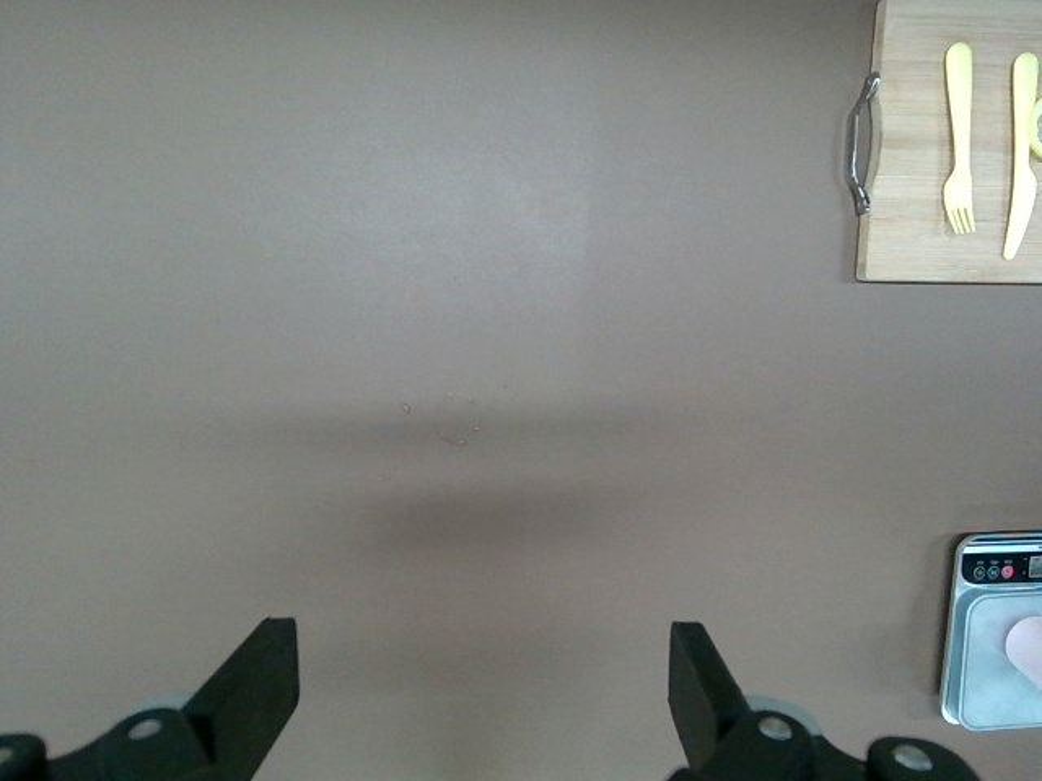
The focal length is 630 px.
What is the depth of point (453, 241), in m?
0.544
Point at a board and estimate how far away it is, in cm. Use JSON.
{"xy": [910, 197], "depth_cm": 56.3}
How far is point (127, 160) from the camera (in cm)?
51.2
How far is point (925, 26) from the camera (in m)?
0.544
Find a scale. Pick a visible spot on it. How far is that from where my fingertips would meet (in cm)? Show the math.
Where the fingertips would meet: pixel (486, 636), depth ≈ 16.4 cm
Scale: pixel (993, 627), depth ≈ 61.2 cm
Forward = object depth − fingertip depth = 61.2 − 16.4 = 44.8 cm
Right of the fingertips ≈ 46.8 cm
Down from the fingertips ≈ 16.3 cm
Straight-line distance = √(forward² + right² + down²) = √(44.8² + 46.8² + 16.3²) = 66.8 cm
